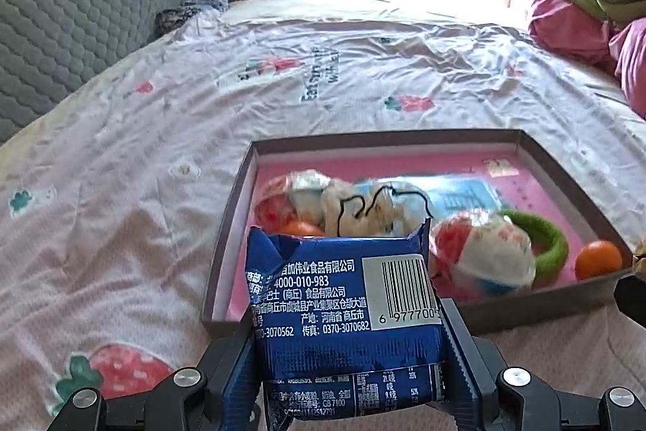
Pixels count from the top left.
[INFO] the blue snack packet at x=347, y=314 width across: 2.0 inches
[INFO] distance from camera to the tray at x=505, y=159: 15.0 inches
[INFO] distance camera to the strawberry-print bedsheet at x=60, y=274: 9.7 inches
[INFO] viewer distance to the orange at x=600, y=258: 8.5 inches
